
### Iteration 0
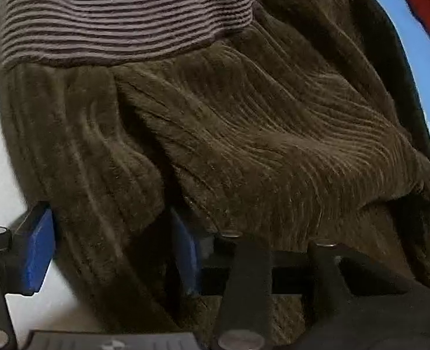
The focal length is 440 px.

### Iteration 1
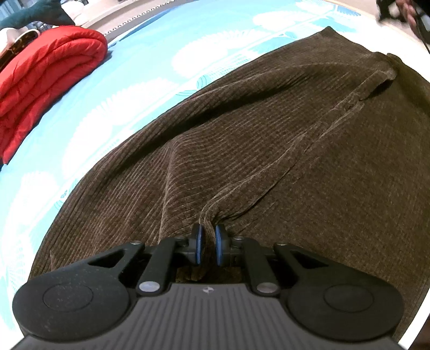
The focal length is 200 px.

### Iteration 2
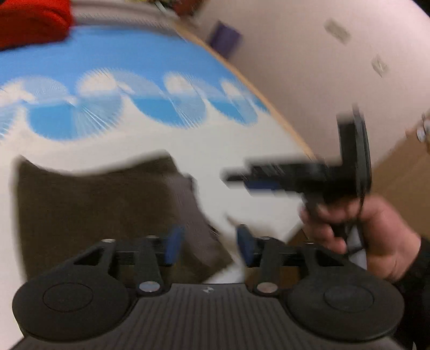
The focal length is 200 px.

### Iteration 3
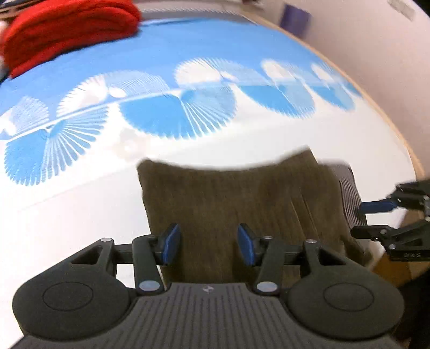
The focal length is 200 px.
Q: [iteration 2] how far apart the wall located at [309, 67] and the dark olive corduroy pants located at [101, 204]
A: My estimate is 1268mm.
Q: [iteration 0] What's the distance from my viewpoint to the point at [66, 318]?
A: Estimated at 150mm.
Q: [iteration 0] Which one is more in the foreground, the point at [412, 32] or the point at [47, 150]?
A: The nearer one is the point at [47, 150].
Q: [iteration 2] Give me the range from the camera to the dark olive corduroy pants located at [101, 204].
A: Approximately 265mm.
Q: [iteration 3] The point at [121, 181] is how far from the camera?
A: About 281mm from the camera.
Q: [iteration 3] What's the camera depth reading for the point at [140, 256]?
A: Somewhere near 81mm.
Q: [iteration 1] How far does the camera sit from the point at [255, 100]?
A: 209mm.
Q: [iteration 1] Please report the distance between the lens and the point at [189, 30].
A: Maybe 477mm.
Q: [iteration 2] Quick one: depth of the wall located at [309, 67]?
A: 971mm or so.
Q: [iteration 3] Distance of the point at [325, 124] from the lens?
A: The point at [325, 124] sits about 458mm away.
